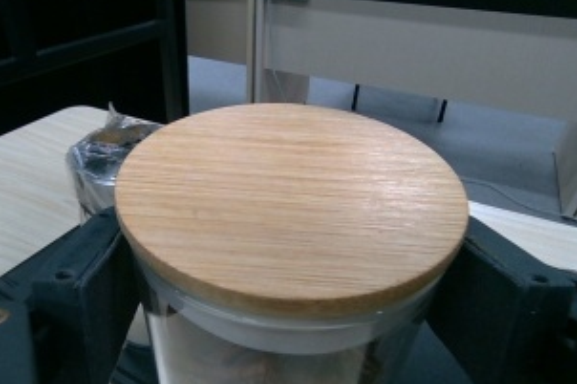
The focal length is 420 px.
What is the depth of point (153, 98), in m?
1.287
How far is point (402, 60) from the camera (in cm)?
139.4
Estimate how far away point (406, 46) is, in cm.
136.8
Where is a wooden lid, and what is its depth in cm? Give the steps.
Position in the image: (293, 209)
Edges: (117, 210), (467, 210)
Size in pixels = 467 − 117 = 350 px
Real size ≈ 5.4 cm
Distance from the camera = focal length × real size / size in pixels = 420 × 5.4 / 350 = 6.5 cm
